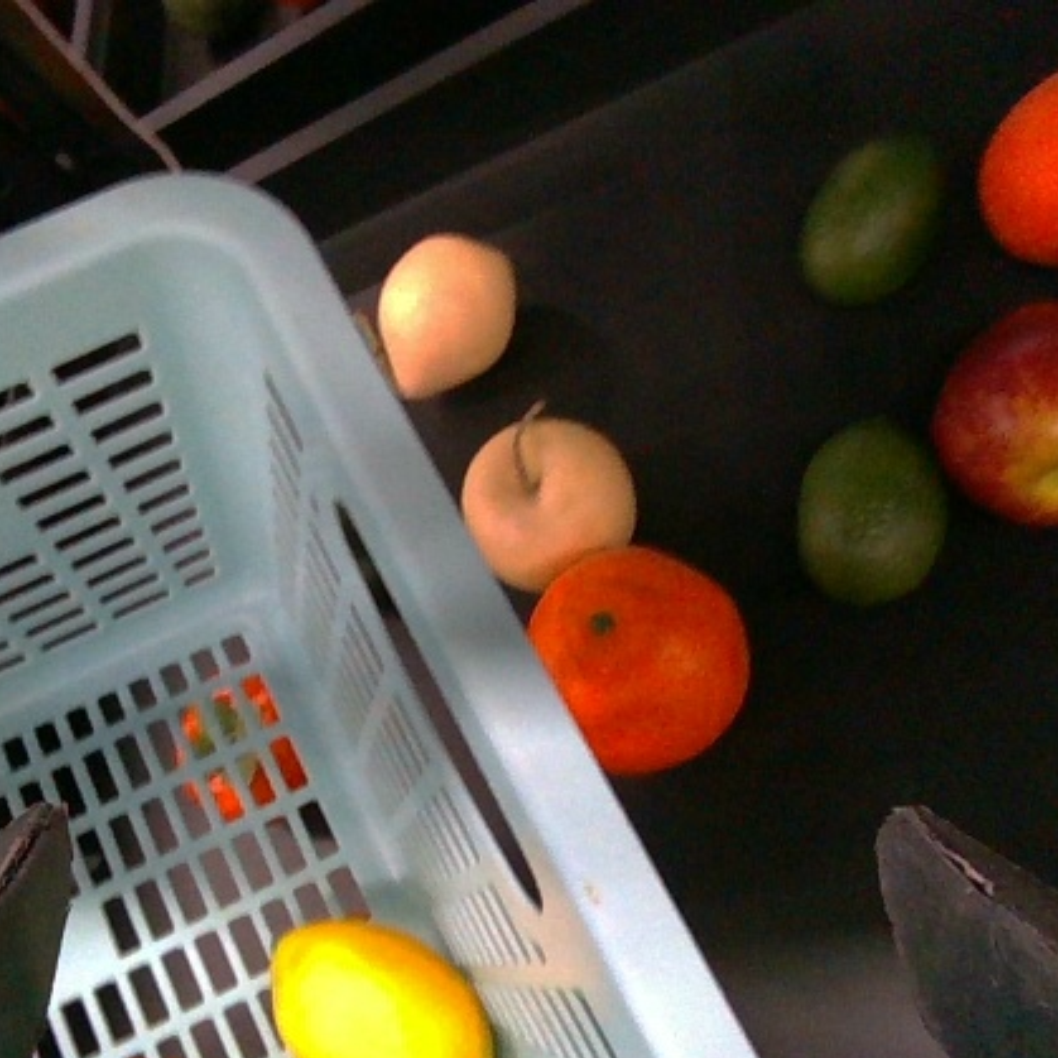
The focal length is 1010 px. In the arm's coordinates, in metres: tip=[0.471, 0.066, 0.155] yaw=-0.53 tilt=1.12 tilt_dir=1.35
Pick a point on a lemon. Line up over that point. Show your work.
Lemon: pixel (377, 1016)
Going straight down, the gripper lands at: (736, 991)
Offset right in the picture: about -0.139 m
Offset up in the picture: about 0.016 m, after correcting for the viewing angle (in raw pixels, the point is below the landing spot)
Picture right, in the arm's axes = (cos(yaw), sin(yaw)) = (cos(-0.53), sin(-0.53)) = (0.863, -0.506)
Picture up, in the arm's axes = (-sin(yaw), cos(yaw)) = (0.506, 0.863)
Move = offset right * picture right + offset up * picture up = -0.139 * (0.863, -0.506) + 0.016 * (0.506, 0.863) = (-0.112, 0.084) m
Target = tip + move = (0.471, 0.066) + (-0.112, 0.084) = (0.359, 0.150) m
Length of the move = sqrt((-0.112)^2 + 0.084^2) = 0.140 m
Lined up before moving (within 0.02 m)? 0.140 >= 0.02, so no
